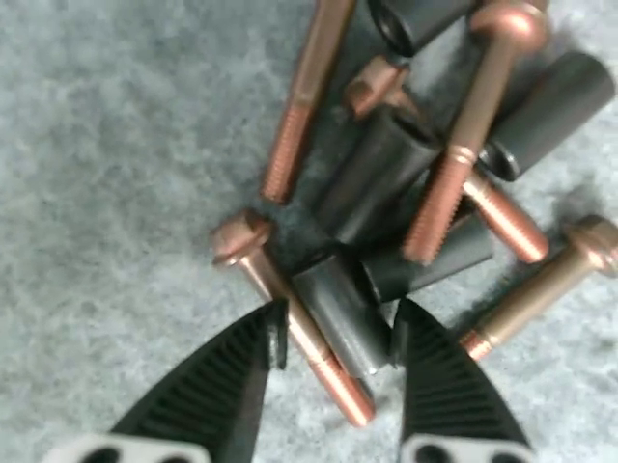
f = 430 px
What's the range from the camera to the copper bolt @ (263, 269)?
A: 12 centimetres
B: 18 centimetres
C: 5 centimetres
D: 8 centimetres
A

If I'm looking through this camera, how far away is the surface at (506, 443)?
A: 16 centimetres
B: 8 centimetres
B

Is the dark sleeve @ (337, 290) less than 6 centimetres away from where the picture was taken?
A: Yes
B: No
B

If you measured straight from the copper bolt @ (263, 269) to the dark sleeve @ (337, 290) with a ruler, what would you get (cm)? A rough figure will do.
2 centimetres

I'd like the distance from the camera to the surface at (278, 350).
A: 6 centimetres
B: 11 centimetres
B

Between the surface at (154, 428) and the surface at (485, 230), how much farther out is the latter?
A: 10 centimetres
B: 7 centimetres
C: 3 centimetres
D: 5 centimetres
C

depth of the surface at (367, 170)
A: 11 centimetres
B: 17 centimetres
A

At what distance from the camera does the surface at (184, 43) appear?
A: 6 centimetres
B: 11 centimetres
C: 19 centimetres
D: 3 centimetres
B

